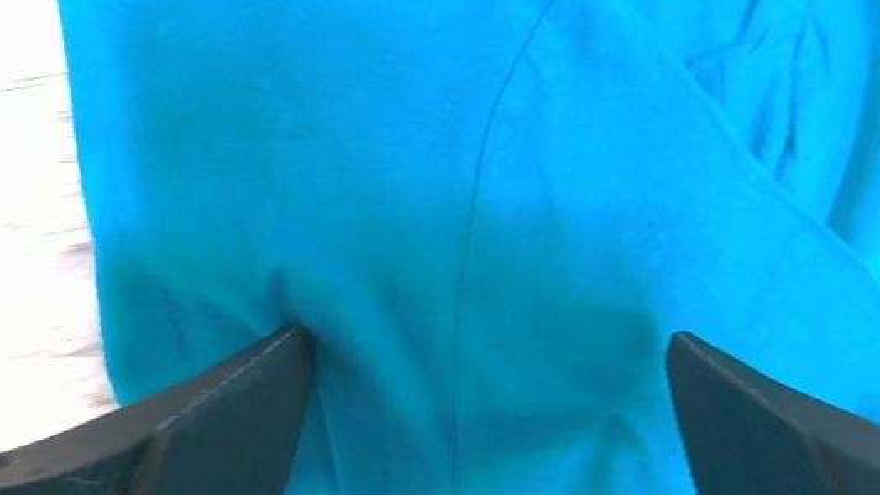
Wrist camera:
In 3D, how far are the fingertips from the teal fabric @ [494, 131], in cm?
4.7 centimeters
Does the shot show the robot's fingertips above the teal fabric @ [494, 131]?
no
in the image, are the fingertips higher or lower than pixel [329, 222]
lower
